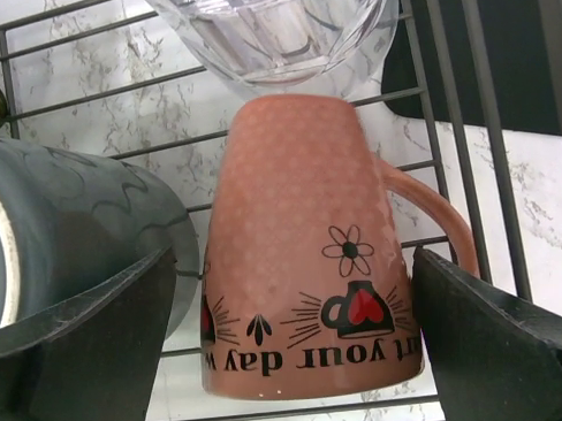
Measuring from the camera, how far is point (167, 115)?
0.225m

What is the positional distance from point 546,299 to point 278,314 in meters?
0.135

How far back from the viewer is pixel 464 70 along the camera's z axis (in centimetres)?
19.2

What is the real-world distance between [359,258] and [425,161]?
0.095 m

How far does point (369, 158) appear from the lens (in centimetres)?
13.8

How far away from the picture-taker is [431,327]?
0.128 metres

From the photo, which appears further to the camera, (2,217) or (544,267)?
(544,267)

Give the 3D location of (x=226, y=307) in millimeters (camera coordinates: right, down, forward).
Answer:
(-14, 25, 119)

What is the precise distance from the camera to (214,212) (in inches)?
5.42

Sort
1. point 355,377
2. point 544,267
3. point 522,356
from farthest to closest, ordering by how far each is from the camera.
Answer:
1. point 544,267
2. point 355,377
3. point 522,356

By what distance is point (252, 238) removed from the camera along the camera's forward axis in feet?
0.399

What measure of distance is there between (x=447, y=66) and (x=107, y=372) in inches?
6.93

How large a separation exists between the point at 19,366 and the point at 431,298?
101 mm

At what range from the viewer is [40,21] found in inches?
9.48

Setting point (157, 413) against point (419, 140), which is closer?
point (419, 140)

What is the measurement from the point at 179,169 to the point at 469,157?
0.136 m

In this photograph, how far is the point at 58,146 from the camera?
0.238m

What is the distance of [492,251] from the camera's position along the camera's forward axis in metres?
0.190

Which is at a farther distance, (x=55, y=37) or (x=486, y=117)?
(x=55, y=37)

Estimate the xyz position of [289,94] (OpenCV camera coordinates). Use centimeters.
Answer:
(0.3, -3.5, 13.7)

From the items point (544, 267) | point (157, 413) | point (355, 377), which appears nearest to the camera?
point (355, 377)

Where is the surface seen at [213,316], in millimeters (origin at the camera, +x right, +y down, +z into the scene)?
(-18, 29, 122)

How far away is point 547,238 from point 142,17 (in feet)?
0.713
